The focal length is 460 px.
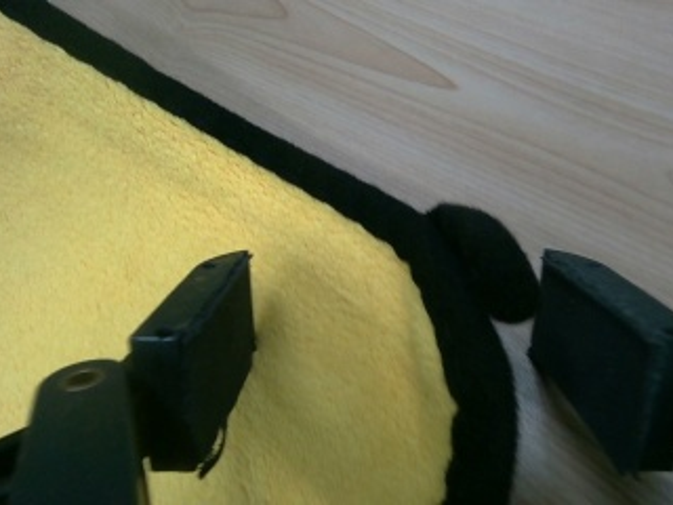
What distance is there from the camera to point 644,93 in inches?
4.92

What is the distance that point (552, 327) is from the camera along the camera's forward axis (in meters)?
0.081

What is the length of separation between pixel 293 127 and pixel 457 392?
0.321 feet

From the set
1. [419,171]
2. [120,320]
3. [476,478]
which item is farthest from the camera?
[419,171]

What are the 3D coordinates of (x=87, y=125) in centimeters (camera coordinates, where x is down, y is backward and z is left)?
(-3.4, -12.6, 6.7)

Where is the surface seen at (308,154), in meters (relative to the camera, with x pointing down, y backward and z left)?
(-0.028, -0.130, 0.008)

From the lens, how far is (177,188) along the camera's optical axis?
11.6cm

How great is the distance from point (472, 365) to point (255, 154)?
0.075m

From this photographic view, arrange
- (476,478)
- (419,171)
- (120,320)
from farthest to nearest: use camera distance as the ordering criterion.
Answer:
(419,171), (120,320), (476,478)

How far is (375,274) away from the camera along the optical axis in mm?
94

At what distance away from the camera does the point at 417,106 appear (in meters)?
0.139

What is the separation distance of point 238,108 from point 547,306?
0.116m

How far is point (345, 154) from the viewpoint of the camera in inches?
5.40

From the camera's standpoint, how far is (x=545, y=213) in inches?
4.58

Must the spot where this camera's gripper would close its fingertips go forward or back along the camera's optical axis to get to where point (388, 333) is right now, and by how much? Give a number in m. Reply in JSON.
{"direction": "back", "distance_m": 0.023}

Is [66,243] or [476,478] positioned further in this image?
[66,243]

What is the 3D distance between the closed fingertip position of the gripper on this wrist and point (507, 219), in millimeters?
35

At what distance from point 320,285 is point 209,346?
0.102 ft

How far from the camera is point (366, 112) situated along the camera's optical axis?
0.142 meters

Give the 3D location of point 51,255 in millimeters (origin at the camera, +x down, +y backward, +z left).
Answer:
(1, -118, 72)

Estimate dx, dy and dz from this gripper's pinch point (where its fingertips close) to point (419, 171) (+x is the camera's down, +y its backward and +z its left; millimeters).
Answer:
(-29, -18, -10)

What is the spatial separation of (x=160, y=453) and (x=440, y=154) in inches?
4.02

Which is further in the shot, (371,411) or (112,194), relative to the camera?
(112,194)

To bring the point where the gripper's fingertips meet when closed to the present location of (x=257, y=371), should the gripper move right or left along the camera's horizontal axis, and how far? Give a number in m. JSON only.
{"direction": "left", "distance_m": 0.030}

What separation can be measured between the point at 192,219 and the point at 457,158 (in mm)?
74

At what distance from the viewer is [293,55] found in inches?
6.27
